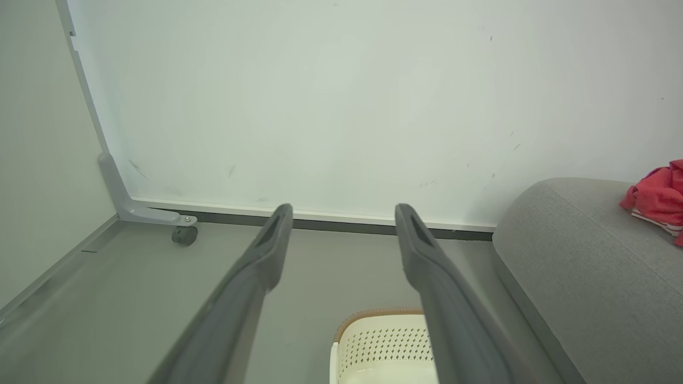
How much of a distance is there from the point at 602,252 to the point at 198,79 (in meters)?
0.91

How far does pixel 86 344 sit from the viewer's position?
485mm

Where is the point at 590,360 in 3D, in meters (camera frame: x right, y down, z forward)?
(0.442, 0.282, 0.434)

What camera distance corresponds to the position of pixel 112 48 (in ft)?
1.79

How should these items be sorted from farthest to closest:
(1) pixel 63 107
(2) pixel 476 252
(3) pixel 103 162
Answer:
(2) pixel 476 252, (3) pixel 103 162, (1) pixel 63 107

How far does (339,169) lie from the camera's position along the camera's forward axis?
73.5cm

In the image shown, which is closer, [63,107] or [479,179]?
[63,107]

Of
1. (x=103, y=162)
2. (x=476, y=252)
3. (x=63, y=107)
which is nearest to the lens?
(x=63, y=107)

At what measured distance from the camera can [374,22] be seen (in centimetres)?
54.2

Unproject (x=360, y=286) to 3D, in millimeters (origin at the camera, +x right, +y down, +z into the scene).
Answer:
(49, 222, 693)

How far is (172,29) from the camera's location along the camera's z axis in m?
0.54

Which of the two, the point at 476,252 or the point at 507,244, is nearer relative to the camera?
the point at 507,244

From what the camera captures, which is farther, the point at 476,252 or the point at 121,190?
the point at 476,252

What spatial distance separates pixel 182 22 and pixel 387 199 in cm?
66.4

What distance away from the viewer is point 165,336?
523mm

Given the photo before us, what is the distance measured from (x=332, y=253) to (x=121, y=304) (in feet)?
1.72

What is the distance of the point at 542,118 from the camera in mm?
667

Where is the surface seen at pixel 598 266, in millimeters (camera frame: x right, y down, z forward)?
(465, 115, 449)

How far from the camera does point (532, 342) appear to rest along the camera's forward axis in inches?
23.29

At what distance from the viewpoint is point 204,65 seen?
22.70 inches

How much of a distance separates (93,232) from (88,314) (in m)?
0.21

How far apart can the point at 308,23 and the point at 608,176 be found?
0.98 metres

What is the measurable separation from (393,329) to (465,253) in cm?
45.5
